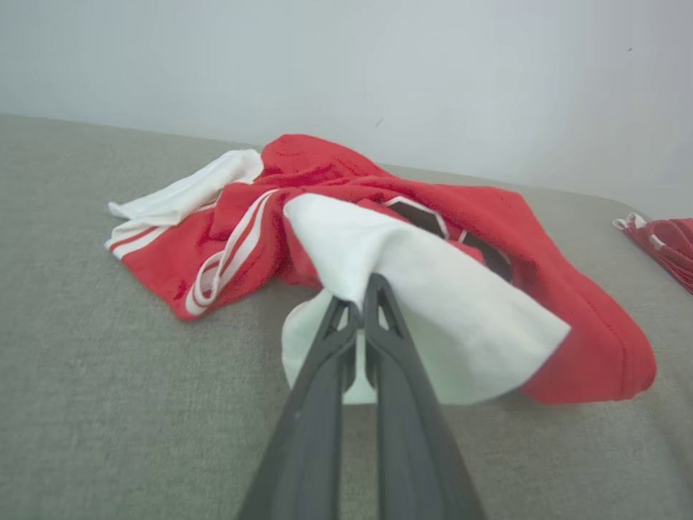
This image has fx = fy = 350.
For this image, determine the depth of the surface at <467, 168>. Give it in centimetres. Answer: 63.9 cm.
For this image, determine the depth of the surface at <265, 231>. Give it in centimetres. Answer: 20.8 cm.
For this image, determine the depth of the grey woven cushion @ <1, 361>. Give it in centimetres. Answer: 15.8 cm.
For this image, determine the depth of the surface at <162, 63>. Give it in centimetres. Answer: 46.5 cm.
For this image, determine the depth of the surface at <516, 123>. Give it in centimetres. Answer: 60.3 cm.
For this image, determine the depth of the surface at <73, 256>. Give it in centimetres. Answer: 21.0 cm.
